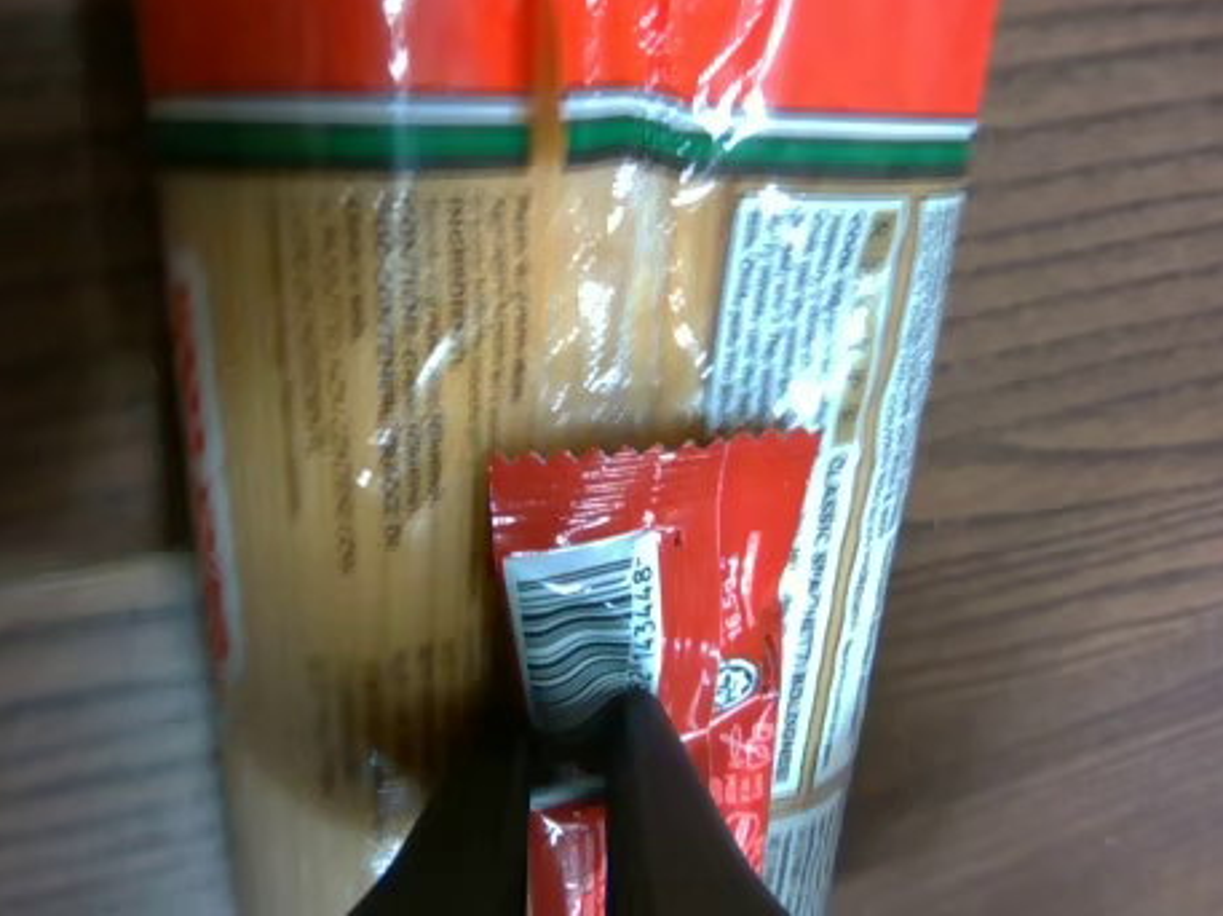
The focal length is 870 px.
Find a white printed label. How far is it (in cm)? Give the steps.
Location: (582, 585)
Endpoints: (518, 645), (660, 620)
Size in pixels = √((660 − 518)² + (645 − 620)²) = 144 px
True size ≈ 1.4 cm
Distance from the camera = focal length × true size / size in pixels = 870 × 1.4 / 144 = 8.5 cm
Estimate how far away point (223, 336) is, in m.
0.075
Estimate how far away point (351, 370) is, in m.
0.073
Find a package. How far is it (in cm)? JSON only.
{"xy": [563, 178], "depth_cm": 7.1}
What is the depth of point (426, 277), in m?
0.071
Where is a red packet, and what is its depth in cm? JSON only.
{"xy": [640, 537], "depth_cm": 8.1}
